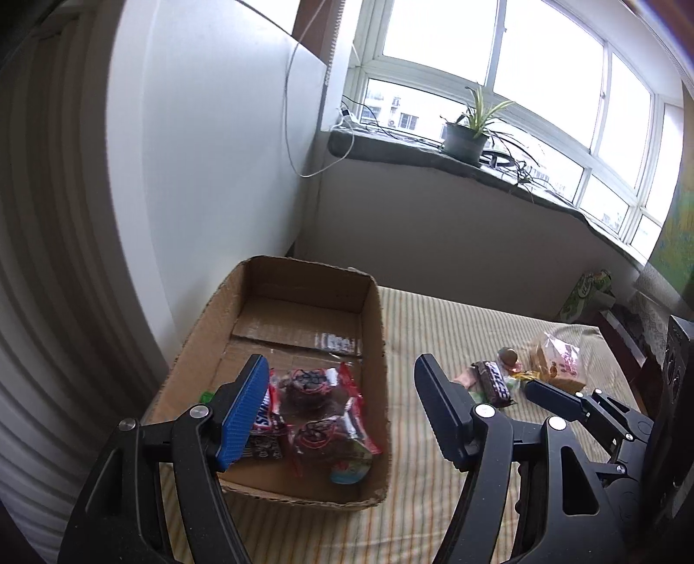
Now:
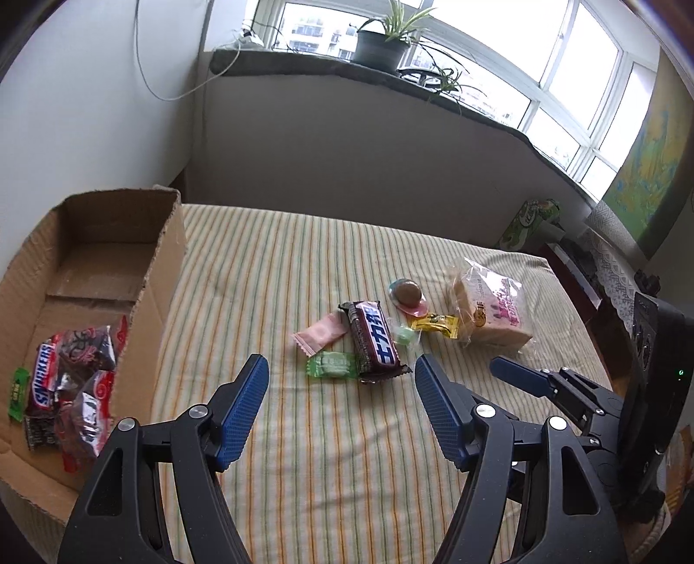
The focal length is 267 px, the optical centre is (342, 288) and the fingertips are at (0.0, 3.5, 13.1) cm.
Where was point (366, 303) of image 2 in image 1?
[489, 362]
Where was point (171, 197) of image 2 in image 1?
[367, 280]
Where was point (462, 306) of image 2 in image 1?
[542, 365]
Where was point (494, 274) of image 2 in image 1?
[560, 342]
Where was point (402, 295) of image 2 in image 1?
[505, 358]
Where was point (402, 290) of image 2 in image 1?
[505, 355]
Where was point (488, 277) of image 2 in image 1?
[557, 344]
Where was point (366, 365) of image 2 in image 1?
[493, 399]
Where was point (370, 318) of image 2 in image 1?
[493, 371]
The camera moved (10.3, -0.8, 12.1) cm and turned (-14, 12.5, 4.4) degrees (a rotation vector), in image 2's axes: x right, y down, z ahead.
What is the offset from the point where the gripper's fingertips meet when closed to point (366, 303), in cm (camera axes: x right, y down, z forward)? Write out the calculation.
Match in image 1: (489, 362)
Lens distortion: too large to triangulate
Estimated depth ~ 22.1 cm
Right of the camera = (x - centre x) * depth / focal length = (366 - 342) * 22.1 / 267 = 2.0 cm
Down from the camera = (y - centre y) * depth / focal length = (303 - 288) * 22.1 / 267 = 1.2 cm
From the fingertips = (right, down, depth) - fingertips = (2.0, 1.2, 22.1) - (0.0, 3.5, 13.1) = (2.0, -2.3, 9.0) cm
Between the fingers? no
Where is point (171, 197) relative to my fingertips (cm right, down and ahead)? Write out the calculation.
Match in image 1: (367, 280)
Lens distortion: too large to triangulate
Estimated depth ~ 18.7 cm
Right of the camera ~ -14.8 cm
Down from the camera ~ -7.9 cm
From the fingertips = (right, down, depth) - fingertips = (-14.8, -7.9, 18.7) - (0.0, 3.5, 13.1) = (-14.8, -11.4, 5.6) cm
Between the fingers? no
